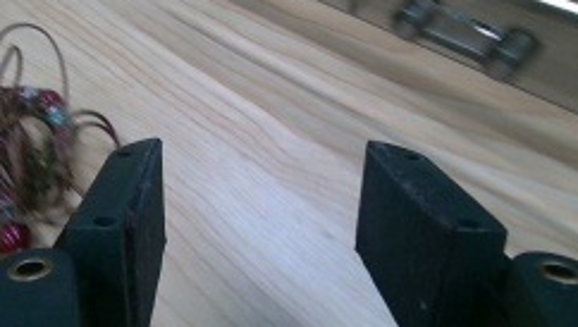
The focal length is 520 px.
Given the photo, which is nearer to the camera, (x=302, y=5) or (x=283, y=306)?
(x=283, y=306)

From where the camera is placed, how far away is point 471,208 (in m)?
0.080

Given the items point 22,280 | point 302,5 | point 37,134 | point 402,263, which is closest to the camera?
point 22,280

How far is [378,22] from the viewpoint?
0.524 feet

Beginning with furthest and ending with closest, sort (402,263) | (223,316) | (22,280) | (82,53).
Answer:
1. (82,53)
2. (223,316)
3. (402,263)
4. (22,280)

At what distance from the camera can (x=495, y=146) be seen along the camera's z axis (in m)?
0.168

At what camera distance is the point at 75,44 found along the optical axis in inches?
7.74

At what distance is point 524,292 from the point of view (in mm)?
69

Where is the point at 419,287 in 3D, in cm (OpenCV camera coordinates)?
(2.0, 1.9, 8.3)

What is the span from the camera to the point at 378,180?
0.097m

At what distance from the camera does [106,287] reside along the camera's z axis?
0.070m

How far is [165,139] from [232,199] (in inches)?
1.31

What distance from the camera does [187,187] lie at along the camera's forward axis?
15.6 centimetres

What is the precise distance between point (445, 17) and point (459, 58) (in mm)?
11

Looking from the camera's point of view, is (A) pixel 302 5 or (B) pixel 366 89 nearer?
(B) pixel 366 89

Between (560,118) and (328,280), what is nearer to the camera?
(328,280)

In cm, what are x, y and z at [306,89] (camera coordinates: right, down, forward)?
(0.6, -2.6, 18.3)

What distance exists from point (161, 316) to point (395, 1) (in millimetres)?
106

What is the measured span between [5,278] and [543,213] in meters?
0.140

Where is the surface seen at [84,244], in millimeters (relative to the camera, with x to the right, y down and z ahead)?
(-28, 11, 68)

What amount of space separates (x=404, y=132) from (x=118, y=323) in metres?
0.121

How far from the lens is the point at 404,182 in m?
0.088

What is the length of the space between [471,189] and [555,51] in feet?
0.145
